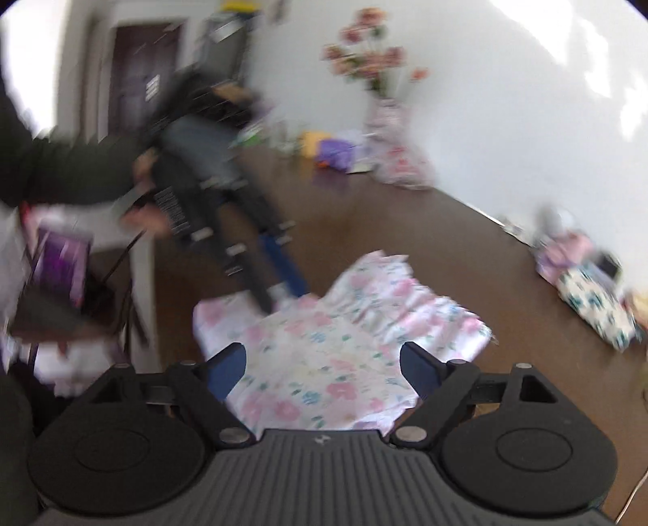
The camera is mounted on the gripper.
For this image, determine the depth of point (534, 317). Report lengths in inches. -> That's 13.7 in.
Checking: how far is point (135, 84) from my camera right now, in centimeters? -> The camera is 305.2 cm from point (135, 84).
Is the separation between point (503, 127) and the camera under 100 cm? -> yes
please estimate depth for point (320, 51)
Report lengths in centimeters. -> It's about 142.0 cm away.
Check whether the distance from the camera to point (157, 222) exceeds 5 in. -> yes
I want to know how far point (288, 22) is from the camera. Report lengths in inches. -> It's roughly 66.9 in from the lens.
